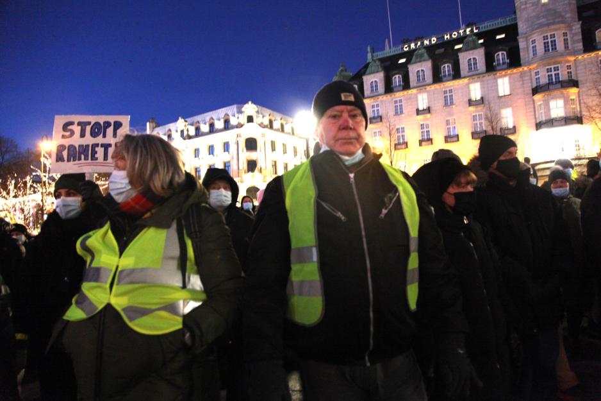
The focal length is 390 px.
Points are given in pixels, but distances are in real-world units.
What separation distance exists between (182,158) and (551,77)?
43.9 meters

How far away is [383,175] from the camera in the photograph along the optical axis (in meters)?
2.45

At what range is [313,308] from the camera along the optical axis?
6.89ft

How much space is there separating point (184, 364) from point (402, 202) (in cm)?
163

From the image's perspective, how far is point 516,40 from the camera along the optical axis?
4122 centimetres

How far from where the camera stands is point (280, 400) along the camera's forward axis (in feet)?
6.47

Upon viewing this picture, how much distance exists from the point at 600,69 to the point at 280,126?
39608mm

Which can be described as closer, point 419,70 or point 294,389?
point 294,389

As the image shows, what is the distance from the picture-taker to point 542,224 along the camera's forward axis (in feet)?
12.3

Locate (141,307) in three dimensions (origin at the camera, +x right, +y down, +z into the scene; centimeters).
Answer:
(-90, 60, 219)

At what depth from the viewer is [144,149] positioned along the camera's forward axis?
256cm

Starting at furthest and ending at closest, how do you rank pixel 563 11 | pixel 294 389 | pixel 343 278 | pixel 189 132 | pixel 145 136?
pixel 189 132 → pixel 563 11 → pixel 294 389 → pixel 145 136 → pixel 343 278

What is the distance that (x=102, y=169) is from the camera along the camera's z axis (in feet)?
21.2

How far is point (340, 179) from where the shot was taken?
2312 millimetres

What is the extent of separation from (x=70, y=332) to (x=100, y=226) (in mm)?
736

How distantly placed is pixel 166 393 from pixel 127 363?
30 cm

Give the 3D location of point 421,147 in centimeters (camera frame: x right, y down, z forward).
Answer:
(1333, -580, 4291)

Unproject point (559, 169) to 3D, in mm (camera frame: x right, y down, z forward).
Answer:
(4044, -491, 6082)

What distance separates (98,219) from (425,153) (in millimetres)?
42784

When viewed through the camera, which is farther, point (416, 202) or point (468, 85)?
point (468, 85)

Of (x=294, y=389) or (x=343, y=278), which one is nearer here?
(x=343, y=278)

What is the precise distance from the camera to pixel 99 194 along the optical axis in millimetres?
2951

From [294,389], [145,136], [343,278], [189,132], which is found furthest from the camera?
[189,132]
